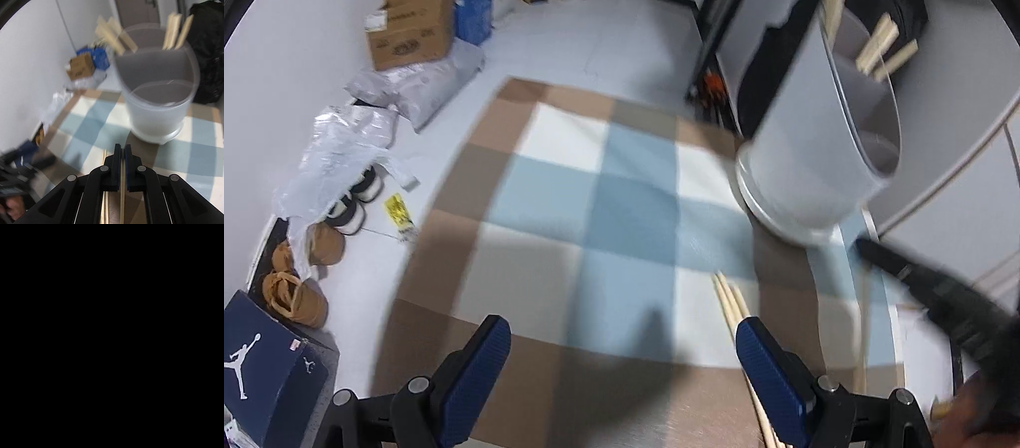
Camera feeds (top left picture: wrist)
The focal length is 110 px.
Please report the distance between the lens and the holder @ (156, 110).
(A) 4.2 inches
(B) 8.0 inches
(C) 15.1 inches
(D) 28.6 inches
(A)

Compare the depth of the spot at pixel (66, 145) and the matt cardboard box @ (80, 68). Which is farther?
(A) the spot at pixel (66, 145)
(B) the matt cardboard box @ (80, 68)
(B)

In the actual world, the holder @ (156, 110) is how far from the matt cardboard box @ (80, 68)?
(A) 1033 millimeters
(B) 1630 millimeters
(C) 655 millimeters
(A)

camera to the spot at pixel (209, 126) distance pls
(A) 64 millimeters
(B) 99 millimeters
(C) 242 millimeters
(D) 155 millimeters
(D)

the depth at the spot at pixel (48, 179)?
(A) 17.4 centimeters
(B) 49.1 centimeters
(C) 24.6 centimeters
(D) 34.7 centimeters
(A)

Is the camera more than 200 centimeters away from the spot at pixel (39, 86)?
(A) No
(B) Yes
(A)

